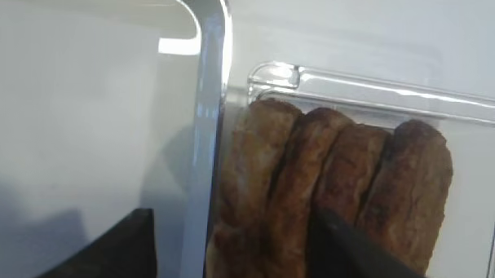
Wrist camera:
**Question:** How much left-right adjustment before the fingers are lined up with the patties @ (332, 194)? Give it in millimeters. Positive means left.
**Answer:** -37

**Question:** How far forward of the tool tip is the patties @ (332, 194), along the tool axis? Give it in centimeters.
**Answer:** 3.0

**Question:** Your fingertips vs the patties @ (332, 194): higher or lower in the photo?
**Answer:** lower

